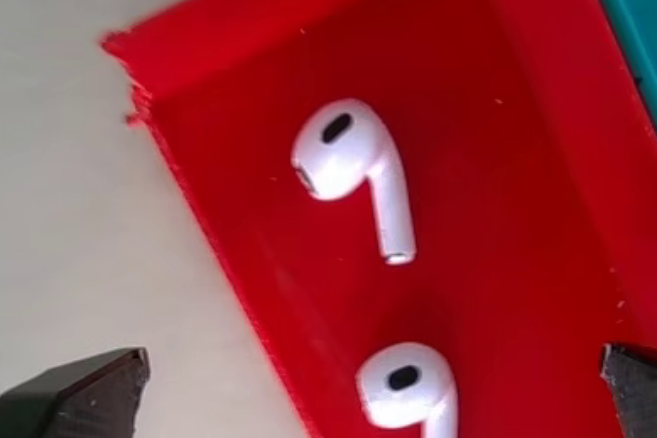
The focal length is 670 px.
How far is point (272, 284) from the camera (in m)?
0.150
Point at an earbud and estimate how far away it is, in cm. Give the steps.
Location: (345, 147)
Opposite edges: (319, 112), (408, 261)
Size in the image = √((408 - 319)² + (261 - 112)²) = 174 px
Physical size ≈ 3.8 cm
Depth = focal length × physical size / size in the image = 670 × 3.8 / 174 = 14.6 cm
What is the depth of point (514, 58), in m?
0.149
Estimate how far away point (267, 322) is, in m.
0.150
